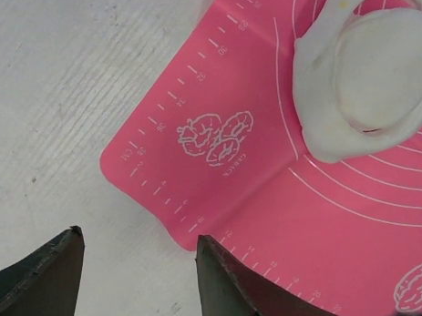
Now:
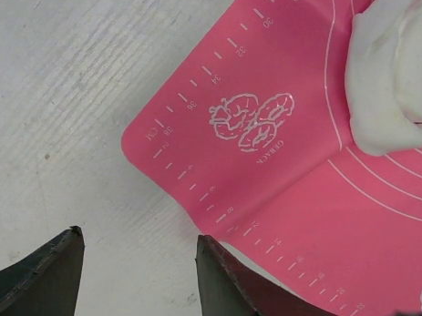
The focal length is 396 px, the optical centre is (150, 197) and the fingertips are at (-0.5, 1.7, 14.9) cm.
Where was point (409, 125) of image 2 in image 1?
[357, 133]
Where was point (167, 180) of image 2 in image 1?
[143, 196]
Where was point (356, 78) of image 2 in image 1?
[303, 94]
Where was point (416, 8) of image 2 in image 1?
[347, 31]
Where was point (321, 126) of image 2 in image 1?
[278, 138]
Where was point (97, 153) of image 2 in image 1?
[79, 175]
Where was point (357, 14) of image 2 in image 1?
[298, 38]
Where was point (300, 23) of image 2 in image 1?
[249, 49]
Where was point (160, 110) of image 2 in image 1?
[133, 133]
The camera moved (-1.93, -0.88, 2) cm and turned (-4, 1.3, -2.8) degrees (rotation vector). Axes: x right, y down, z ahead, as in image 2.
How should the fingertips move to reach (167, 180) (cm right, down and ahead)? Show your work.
Same point in image 1: (143, 196)
Lens distortion: small
With the camera's turn undone = (143, 196) rotated by (4, -1.3, 2.8) degrees = (135, 168)
Parallax in x = 135 − 167 = -32 px
Pixels from centre = 135 − 150 = -15 px
Depth = (focal length × move right − pixels from centre × move ahead) ÷ parallax = (396 × (-1.93) − (-15) × 2) ÷ (-32) = (-764.28 − (-30)) ÷ (-32) = -734.28 ÷ (-32) = 22.9 cm
Right of the camera = (x − centre x) × depth ÷ focal length = (167 − 150) × 22.9 ÷ 396 = 1.0 cm
Down from the camera = (y − centre y) × depth ÷ focal length = (180 − 197) × 22.9 ÷ 396 = -1.0 cm
From the fingertips = (right, down, depth) − fingertips = (1.0, -1.0, 22.9) − (-0.5, 1.7, 14.9) = (1.5, -2.7, 8.0) cm
If I closed now, would that point be between the fingertips? no
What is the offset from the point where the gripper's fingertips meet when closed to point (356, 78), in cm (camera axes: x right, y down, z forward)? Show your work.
Same point in image 1: (303, 94)
Lens distortion: small
With the camera's turn undone = (303, 94) rotated by (4, -1.3, 2.8) degrees = (301, 72)
Parallax in x = 301 − 356 = -55 px
Pixels from centre = 301 − 150 = 151 px
Depth = (focal length × move right − pixels from centre × move ahead) ÷ parallax = (396 × (-1.93) − 151 × 2) ÷ (-55) = (-764.28 − 302) ÷ (-55) = -1066.28 ÷ (-55) = 19.4 cm
Right of the camera ≈ 10.2 cm
Down from the camera ≈ -5.9 cm
From the fingertips = (right, down, depth) − fingertips = (10.2, -5.9, 19.4) − (-0.5, 1.7, 14.9) = (10.7, -7.6, 4.5) cm
If I closed now, would that point be between the fingertips? no
